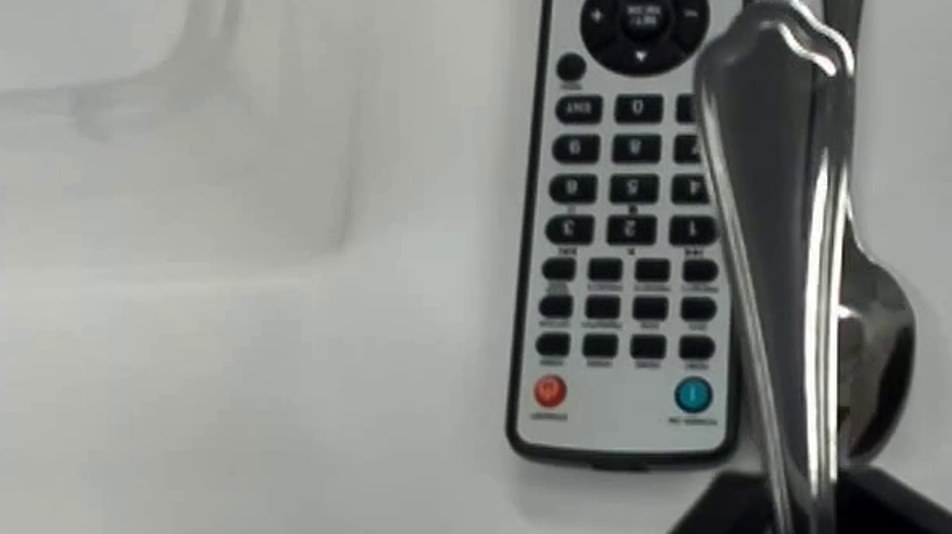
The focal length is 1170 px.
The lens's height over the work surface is 26.0 centimeters.
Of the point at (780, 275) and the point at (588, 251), the point at (588, 251) is lower.
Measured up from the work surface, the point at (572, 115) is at 2.2 centimeters.
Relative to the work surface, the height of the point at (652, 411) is 2.0 centimeters.
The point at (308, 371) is 0.0 centimeters above the work surface.
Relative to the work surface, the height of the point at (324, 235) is 0.0 centimeters.
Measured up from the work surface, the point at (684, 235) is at 2.1 centimeters.
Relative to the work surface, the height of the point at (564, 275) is 2.1 centimeters.
